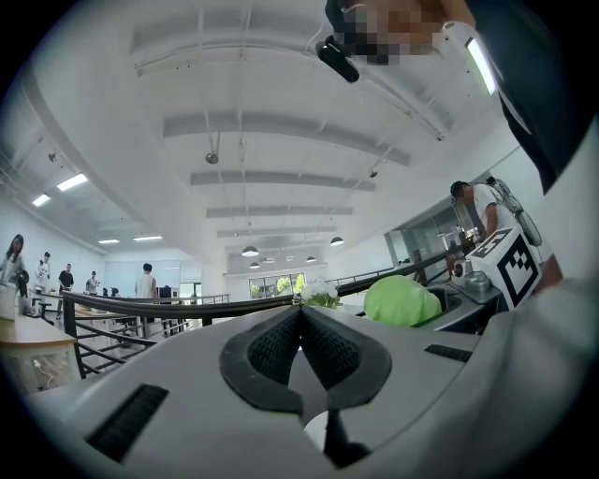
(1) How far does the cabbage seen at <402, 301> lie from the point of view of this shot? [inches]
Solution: 4.8 inches
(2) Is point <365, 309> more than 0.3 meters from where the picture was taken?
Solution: No
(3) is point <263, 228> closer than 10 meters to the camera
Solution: Yes
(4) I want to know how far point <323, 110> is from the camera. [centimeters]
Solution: 190.3 centimeters
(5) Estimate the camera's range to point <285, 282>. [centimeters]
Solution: 604.4 centimeters
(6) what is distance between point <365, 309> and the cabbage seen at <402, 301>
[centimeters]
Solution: 4.6 centimeters
